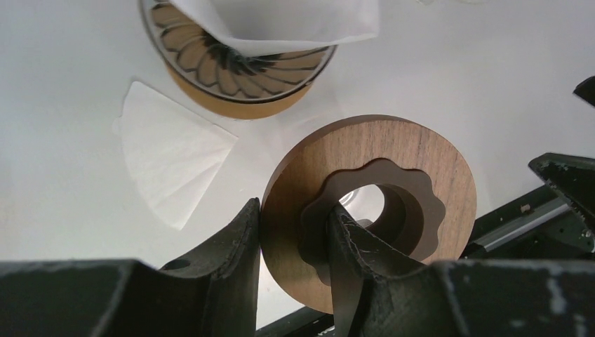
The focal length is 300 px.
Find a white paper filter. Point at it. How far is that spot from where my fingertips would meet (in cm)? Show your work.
Where the fingertips would meet: at (295, 205), depth ≈ 14.9 cm
White paper filter: at (176, 147), depth ≈ 31.4 cm
Ahead = object depth − fingertip depth = 31.4 − 14.9 = 16.5 cm
Right of the fingertips ≈ -12.6 cm
Down from the fingertips ≈ -4.1 cm
Straight-line distance = √(ahead² + right² + down²) = √(16.5² + (-12.6)² + (-4.1)²) = 21.2 cm
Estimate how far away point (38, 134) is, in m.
0.287
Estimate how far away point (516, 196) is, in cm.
41.2
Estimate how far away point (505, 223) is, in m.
0.415
